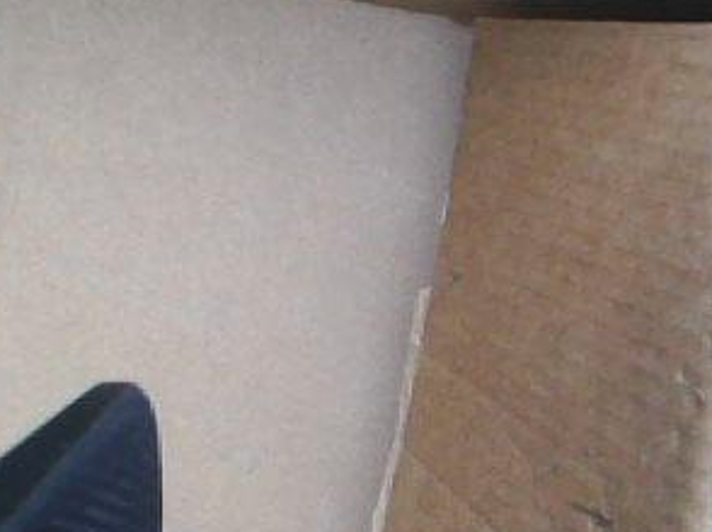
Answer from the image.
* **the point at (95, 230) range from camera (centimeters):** 30.2
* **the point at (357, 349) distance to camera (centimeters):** 28.9
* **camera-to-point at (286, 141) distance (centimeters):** 28.9
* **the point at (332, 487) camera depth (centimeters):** 29.3
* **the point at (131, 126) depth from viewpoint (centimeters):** 29.8
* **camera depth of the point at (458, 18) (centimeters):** 27.3
